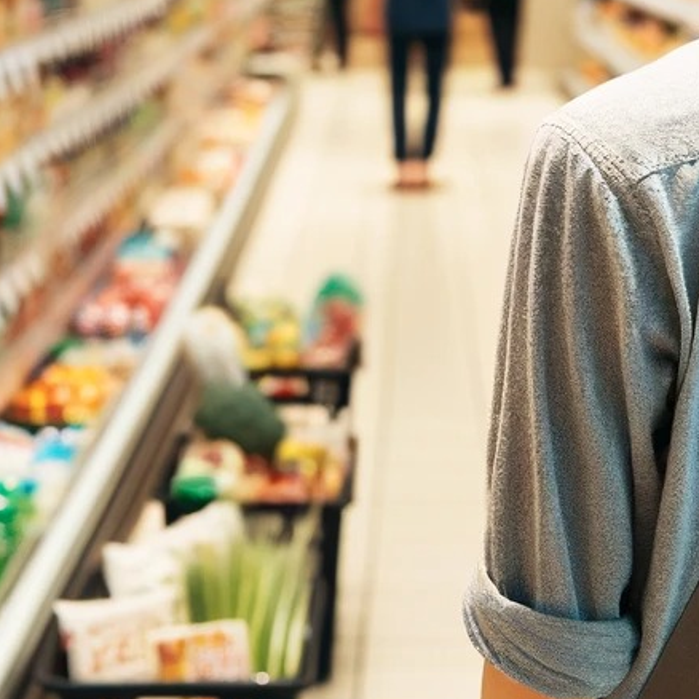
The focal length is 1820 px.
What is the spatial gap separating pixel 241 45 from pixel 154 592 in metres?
10.0

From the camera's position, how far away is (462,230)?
9329 mm

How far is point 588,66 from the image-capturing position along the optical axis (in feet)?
48.9

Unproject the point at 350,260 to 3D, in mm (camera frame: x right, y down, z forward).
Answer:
(4, -417, 8571)

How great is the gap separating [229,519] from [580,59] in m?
13.7

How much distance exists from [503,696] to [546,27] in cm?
1624

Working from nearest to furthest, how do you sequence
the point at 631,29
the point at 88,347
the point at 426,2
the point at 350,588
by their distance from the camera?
the point at 350,588, the point at 88,347, the point at 426,2, the point at 631,29

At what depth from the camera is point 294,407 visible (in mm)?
4678

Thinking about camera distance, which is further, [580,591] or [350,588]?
[350,588]

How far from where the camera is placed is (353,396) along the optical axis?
20.7ft

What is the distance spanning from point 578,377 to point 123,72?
576 centimetres

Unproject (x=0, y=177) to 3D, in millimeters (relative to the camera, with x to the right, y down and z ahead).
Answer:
(-829, -409, 4346)

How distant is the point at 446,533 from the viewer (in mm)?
4945

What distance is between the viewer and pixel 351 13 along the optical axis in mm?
19265

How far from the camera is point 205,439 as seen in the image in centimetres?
435

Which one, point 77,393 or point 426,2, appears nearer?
point 77,393

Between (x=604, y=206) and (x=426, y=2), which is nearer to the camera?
(x=604, y=206)

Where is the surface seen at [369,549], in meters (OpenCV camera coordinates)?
(0.05, 0.52, 4.82)

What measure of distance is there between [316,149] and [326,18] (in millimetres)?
7213

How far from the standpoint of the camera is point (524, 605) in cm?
134

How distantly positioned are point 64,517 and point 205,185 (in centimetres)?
436

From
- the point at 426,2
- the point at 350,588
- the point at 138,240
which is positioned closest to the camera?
the point at 350,588

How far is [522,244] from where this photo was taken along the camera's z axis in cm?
130
